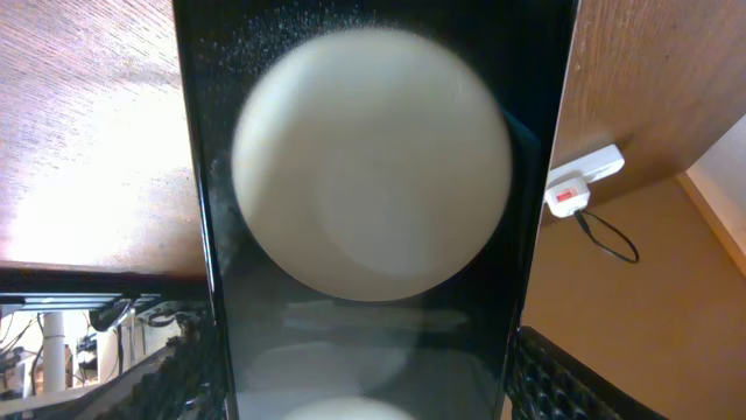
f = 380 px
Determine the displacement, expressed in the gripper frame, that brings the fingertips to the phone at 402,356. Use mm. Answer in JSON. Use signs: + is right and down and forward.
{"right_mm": 8, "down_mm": 1, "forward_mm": -3}
